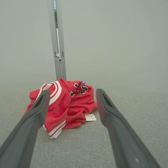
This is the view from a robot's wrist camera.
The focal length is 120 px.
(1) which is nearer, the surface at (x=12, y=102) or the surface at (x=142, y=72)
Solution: surface at (x=12, y=102)
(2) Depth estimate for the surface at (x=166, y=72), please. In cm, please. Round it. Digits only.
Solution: 82
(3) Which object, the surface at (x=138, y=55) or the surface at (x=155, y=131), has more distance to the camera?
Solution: surface at (x=138, y=55)
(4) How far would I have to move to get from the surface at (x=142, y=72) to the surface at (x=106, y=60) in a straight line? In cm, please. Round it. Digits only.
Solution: 26
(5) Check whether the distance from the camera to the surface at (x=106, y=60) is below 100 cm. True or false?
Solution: true
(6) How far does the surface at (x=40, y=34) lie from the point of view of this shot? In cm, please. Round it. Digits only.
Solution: 74
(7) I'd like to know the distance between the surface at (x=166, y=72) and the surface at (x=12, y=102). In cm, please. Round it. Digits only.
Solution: 92
